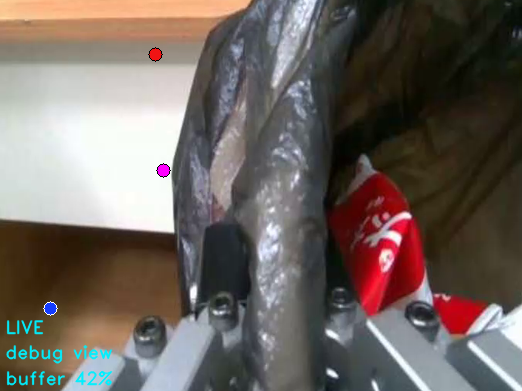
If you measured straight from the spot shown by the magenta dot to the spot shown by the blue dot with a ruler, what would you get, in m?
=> 0.374 m
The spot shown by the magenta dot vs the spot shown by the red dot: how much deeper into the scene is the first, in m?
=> 0.057 m
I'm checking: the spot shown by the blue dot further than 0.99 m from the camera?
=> Nope
